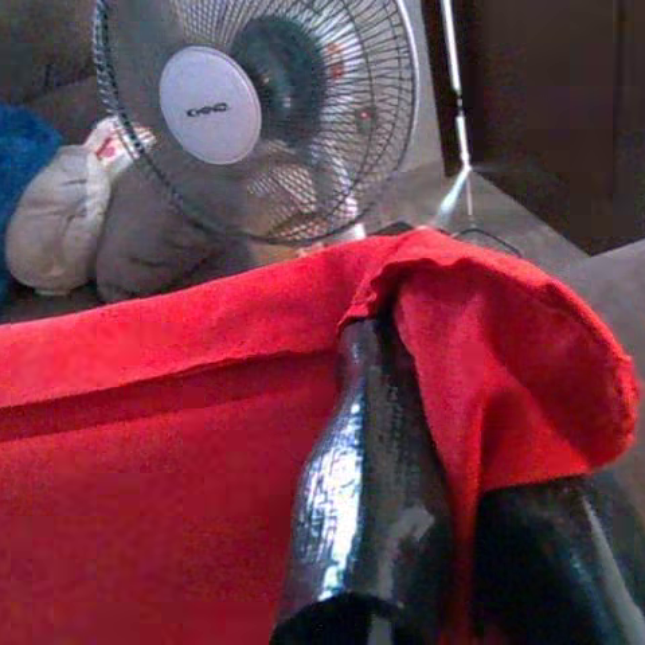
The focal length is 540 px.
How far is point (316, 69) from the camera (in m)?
0.508
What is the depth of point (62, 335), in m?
0.106
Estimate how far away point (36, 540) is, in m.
0.104
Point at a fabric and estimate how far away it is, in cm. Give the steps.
Pixel: (57, 222)
Opposite edges: (40, 292), (74, 147)
Size in the image = √((74 − 40)² + (292 − 147)²) = 149 px
Real size ≈ 27.0 cm
Distance = focal length × real size ÷ size in the image = 540 × 27.0 ÷ 149 = 97.9 cm
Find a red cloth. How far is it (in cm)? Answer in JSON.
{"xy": [117, 450], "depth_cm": 10.2}
